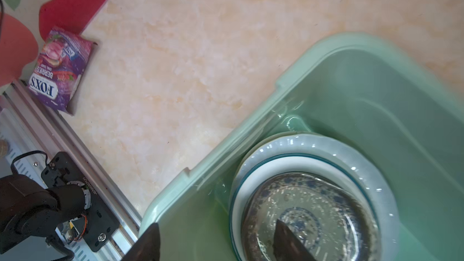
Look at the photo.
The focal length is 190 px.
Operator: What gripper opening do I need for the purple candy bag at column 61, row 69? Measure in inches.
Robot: 3.9 in
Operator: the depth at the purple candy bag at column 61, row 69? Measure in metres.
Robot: 0.376 m
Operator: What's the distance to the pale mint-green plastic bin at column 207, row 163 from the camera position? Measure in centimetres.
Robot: 14.8 cm
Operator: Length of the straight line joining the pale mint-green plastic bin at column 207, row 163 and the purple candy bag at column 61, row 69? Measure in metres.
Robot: 0.405 m
